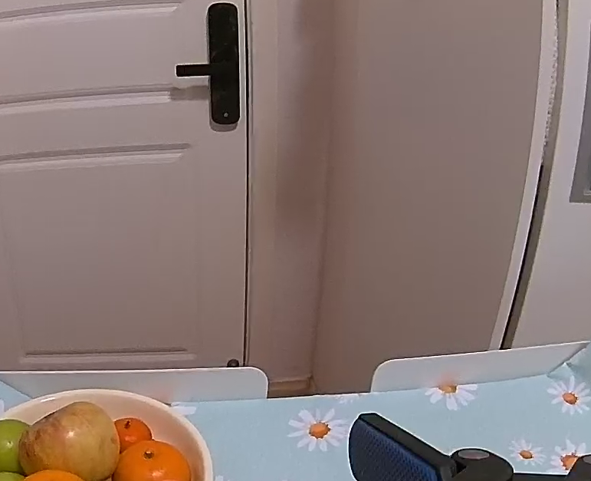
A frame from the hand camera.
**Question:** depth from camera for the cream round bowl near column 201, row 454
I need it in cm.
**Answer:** ~40.3 centimeters

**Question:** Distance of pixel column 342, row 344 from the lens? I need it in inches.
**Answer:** ~51.6 inches

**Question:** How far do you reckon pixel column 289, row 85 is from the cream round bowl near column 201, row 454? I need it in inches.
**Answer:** ~39.9 inches

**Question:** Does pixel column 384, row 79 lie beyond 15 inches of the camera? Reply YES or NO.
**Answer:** YES

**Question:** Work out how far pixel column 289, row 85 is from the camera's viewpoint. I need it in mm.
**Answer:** ~1276 millimeters

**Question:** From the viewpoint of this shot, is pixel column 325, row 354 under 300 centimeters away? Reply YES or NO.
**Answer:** YES

